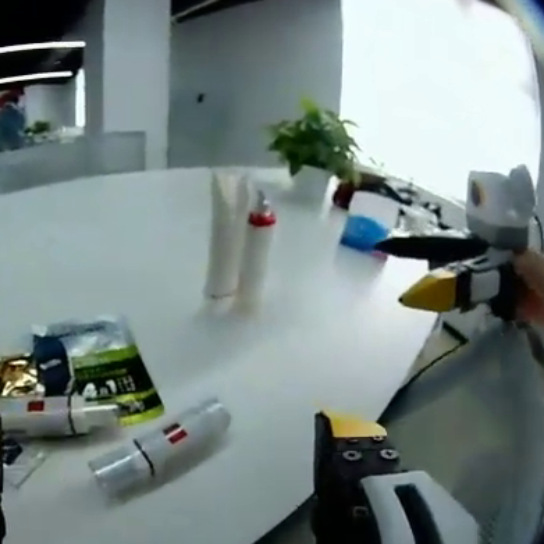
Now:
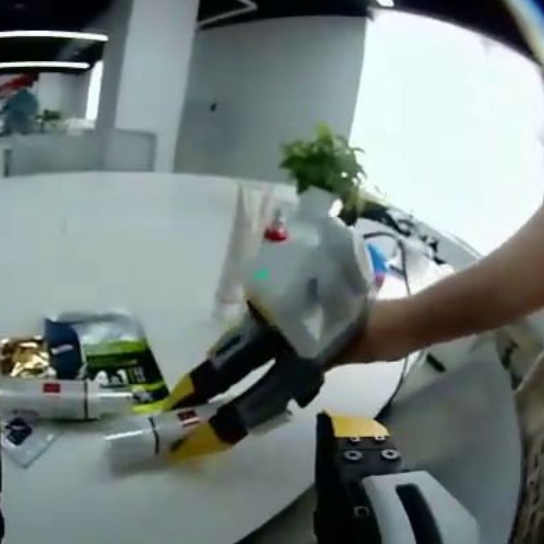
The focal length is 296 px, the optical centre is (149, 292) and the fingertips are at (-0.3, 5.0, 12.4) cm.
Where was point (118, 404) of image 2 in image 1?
[105, 417]
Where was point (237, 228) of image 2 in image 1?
[217, 218]
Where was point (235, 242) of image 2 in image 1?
[217, 232]
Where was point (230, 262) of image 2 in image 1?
[214, 254]
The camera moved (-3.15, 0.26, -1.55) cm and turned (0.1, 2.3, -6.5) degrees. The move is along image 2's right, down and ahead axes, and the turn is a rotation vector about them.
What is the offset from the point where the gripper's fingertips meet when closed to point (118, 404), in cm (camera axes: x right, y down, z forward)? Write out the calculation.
Same point in image 1: (105, 417)
Lens distortion: too large to triangulate
Depth ~ 24.2 cm
Right of the camera ~ -2.6 cm
Down from the camera ~ 9.7 cm
Offset = (right, down, depth) - fingertips = (-2.6, 9.7, 24.2) - (-0.3, 5.0, 12.4) = (-2.3, 4.7, 11.8) cm
Between the fingers? no
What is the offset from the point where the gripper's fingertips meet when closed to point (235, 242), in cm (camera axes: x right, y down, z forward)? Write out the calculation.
Same point in image 1: (217, 232)
Lens distortion: too large to triangulate
Depth ~ 32.8 cm
Right of the camera ~ 10.0 cm
Down from the camera ~ -5.7 cm
Offset = (right, down, depth) - fingertips = (10.0, -5.7, 32.8) - (-0.3, 5.0, 12.4) = (10.3, -10.7, 20.4) cm
Between the fingers? no
